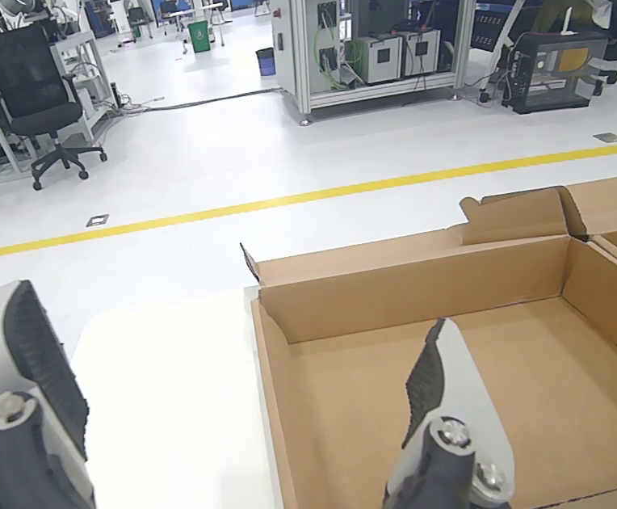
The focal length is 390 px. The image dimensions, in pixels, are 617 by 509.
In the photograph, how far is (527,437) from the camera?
1.015 feet

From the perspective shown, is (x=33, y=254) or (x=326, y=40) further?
(x=326, y=40)

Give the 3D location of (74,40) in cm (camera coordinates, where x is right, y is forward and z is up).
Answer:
(-196.6, 311.9, 184.6)

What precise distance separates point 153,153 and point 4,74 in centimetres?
116.7

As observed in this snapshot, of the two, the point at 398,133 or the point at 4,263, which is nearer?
the point at 4,263

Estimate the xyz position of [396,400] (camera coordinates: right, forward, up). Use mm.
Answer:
(76, 340, -126)

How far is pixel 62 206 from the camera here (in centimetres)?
230.8

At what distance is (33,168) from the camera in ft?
8.75

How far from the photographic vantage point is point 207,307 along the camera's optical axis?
45.4cm

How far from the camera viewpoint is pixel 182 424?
0.33 meters

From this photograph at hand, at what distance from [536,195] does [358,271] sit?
0.23 meters

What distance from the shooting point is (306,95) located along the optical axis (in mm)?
2987

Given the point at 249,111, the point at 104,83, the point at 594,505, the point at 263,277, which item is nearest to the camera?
the point at 594,505

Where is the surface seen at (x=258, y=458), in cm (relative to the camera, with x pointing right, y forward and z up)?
(-3.9, 30.3, -17.0)

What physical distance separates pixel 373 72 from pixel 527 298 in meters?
2.89

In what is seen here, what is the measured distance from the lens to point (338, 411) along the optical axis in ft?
1.08

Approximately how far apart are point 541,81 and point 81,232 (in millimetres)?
2977

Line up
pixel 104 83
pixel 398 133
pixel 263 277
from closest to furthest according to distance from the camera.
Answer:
1. pixel 263 277
2. pixel 398 133
3. pixel 104 83

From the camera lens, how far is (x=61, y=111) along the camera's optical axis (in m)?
2.61

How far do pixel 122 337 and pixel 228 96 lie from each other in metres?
3.90

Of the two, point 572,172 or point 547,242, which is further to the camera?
point 572,172

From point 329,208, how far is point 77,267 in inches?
51.19

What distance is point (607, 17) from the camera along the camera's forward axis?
282.5 cm
